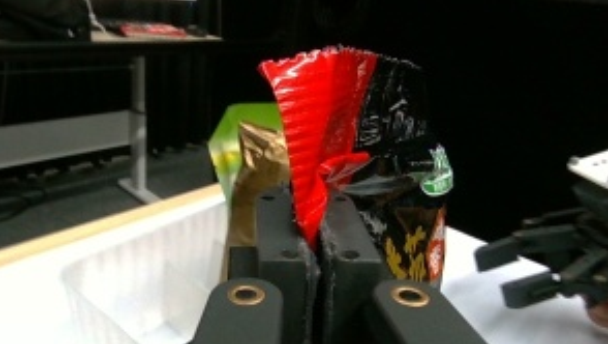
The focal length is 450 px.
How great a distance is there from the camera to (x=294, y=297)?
0.080 m

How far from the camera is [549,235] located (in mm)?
430

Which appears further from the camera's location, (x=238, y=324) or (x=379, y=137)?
(x=379, y=137)

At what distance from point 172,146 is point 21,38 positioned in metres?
1.439

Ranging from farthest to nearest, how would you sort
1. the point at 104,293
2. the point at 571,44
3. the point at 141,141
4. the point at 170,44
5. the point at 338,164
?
the point at 141,141 → the point at 170,44 → the point at 571,44 → the point at 104,293 → the point at 338,164

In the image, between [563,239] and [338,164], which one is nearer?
[338,164]

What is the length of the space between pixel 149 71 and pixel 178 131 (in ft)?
1.311

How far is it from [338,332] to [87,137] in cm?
186.1

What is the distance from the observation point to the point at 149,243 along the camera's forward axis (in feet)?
1.132

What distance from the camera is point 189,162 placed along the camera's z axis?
2396mm

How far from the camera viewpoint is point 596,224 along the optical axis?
0.410m

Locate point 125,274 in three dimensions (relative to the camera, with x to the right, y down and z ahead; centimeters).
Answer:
(-13.8, 7.9, 33.1)

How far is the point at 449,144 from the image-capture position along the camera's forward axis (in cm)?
143.7

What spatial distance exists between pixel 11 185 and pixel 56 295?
5.974 feet

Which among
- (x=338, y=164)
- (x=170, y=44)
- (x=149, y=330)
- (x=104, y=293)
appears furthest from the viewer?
(x=170, y=44)

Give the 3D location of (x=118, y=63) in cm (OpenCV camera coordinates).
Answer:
(-83.5, -49.0, 197.6)

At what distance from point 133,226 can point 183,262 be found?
18.8 cm

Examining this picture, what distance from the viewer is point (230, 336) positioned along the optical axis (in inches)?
2.33

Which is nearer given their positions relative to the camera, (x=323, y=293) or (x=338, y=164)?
(x=323, y=293)

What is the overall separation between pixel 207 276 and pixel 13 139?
1466mm

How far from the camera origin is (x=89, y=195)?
190.0 cm

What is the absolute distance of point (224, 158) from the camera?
15.00 inches

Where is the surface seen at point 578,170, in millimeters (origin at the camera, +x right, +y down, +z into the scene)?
(237, 0, 414)
